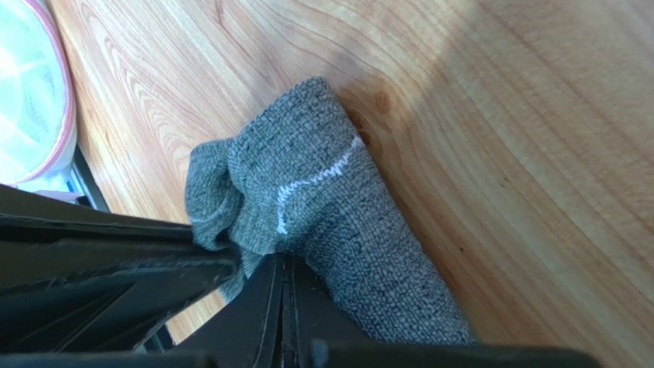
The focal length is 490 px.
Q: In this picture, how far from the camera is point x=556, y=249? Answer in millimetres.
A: The depth is 90 mm.
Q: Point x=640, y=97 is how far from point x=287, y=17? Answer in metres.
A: Roughly 0.089 m in a straight line.
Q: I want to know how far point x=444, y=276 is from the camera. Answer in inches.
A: Somewhere near 4.5 in.
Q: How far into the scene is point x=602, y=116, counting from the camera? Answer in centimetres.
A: Depth: 7.9 cm.
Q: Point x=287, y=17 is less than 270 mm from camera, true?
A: Yes
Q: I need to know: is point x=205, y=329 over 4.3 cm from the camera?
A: Yes
